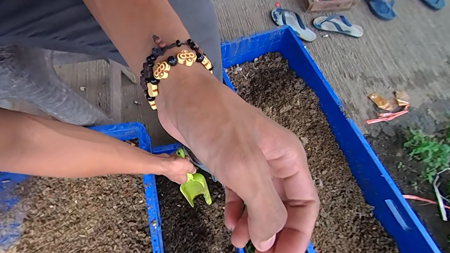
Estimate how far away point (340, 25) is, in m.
0.984
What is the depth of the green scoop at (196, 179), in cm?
57.1
